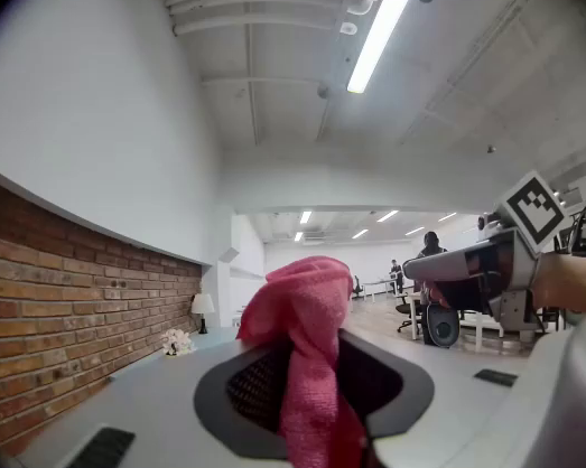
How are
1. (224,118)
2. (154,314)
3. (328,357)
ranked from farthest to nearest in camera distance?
(224,118) > (154,314) > (328,357)

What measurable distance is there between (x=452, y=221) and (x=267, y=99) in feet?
20.34

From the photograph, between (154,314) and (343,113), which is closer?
(154,314)

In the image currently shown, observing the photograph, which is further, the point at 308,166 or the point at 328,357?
the point at 308,166

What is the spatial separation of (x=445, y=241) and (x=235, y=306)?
20.763ft

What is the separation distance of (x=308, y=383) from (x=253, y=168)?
7.781 feet

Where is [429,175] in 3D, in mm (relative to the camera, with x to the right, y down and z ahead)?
(2464, -1126, 2483)

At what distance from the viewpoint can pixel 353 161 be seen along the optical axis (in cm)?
235.1

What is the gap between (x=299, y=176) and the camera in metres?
2.20

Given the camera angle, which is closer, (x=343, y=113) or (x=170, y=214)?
(x=170, y=214)

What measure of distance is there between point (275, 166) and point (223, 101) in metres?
1.00

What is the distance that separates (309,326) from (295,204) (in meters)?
2.05

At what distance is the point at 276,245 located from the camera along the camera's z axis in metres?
5.32

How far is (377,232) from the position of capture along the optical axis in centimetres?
506.1

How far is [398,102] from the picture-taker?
1685 mm

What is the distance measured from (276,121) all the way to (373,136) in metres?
1.53

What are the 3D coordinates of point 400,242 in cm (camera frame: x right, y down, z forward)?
(390.7, 26.2, 547.7)

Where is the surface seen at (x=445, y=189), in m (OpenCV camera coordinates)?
(2.822, -0.889, 2.444)

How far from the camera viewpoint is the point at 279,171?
7.204ft

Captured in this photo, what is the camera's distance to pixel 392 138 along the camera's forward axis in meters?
2.35

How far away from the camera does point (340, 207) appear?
7.215 ft

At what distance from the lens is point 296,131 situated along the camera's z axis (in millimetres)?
2203

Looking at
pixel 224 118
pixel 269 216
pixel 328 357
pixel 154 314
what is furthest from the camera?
pixel 269 216
